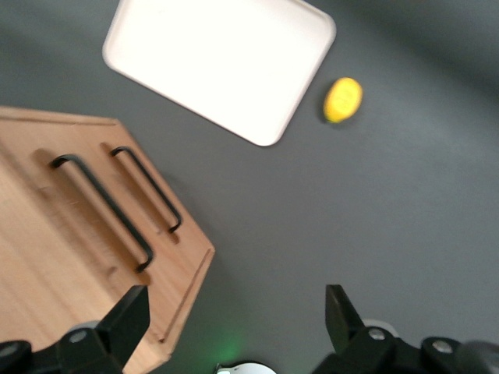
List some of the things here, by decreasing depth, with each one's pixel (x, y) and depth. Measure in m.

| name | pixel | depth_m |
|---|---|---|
| white tray | [245, 67] | 0.580 |
| yellow lemon | [344, 98] | 0.544 |
| wooden cabinet | [86, 218] | 0.351 |

